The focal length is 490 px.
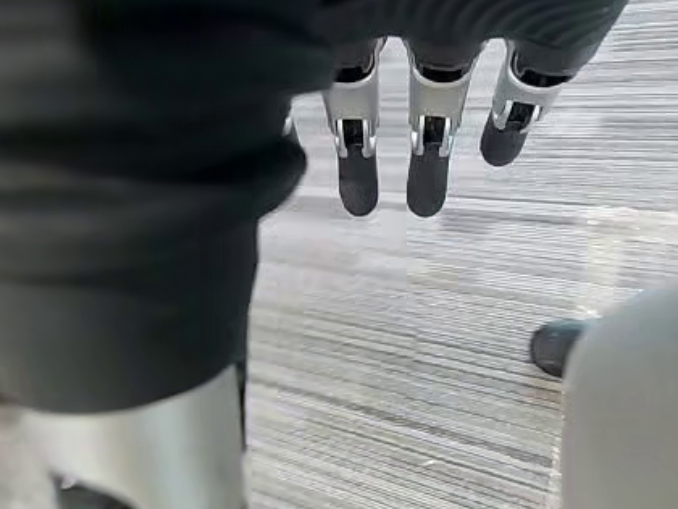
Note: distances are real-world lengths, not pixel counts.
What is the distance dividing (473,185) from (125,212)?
57.3 centimetres

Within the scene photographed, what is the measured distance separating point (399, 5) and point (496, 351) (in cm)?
51.2

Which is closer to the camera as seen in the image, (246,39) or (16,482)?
(246,39)

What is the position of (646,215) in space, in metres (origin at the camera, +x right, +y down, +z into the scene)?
(0.324, -0.041, 0.483)

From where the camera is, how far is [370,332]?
609 mm

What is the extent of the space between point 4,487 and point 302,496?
0.586m

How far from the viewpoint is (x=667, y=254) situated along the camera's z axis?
46.6 cm

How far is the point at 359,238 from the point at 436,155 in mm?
493

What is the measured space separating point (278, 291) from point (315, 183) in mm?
162

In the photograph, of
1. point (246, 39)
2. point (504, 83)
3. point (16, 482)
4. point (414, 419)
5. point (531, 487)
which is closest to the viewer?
point (246, 39)

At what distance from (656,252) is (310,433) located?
44.5 centimetres

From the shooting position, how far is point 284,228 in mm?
714

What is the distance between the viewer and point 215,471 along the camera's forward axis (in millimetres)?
64

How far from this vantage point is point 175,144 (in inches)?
1.88

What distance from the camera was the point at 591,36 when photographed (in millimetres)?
79

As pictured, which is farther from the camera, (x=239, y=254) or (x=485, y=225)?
(x=485, y=225)

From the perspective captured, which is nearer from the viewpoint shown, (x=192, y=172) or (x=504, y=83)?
(x=192, y=172)

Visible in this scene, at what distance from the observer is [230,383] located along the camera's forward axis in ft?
0.201

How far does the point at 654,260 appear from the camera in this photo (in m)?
0.470

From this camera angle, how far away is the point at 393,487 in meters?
0.552

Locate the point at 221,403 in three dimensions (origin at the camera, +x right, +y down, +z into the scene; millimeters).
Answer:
(-13, 17, 60)

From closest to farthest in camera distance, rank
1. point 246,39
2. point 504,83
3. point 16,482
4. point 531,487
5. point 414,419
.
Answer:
point 246,39
point 504,83
point 531,487
point 414,419
point 16,482

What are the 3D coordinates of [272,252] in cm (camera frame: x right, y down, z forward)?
(-9.4, -0.3, 71.6)
